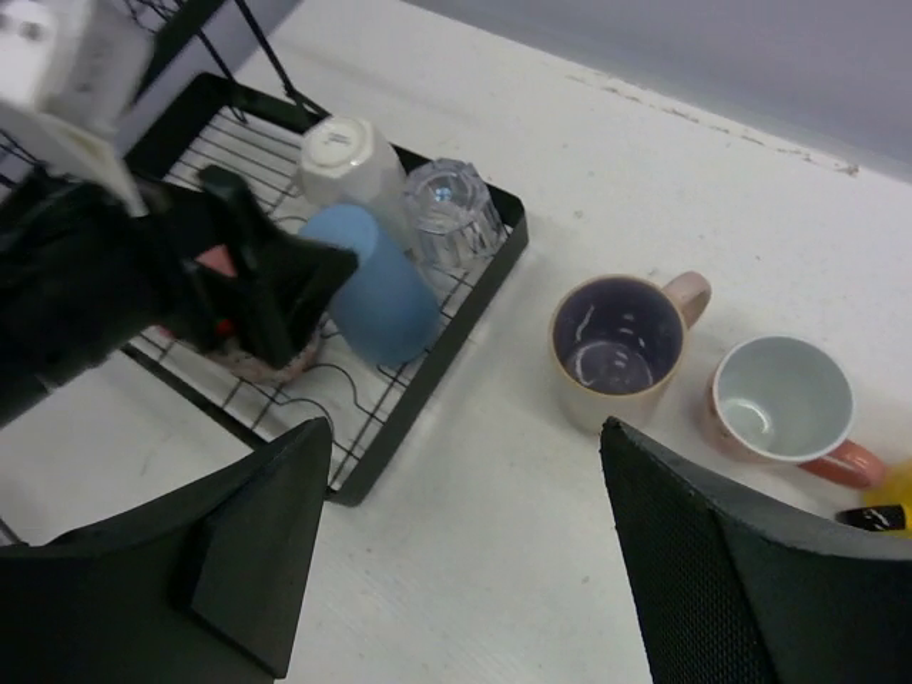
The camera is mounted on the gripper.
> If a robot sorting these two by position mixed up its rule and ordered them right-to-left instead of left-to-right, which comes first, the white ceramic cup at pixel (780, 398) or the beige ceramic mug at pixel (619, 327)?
the white ceramic cup
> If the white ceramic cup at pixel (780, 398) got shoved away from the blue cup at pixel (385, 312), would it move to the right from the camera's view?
yes
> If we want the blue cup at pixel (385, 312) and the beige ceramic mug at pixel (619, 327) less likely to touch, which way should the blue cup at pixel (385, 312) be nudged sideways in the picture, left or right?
left
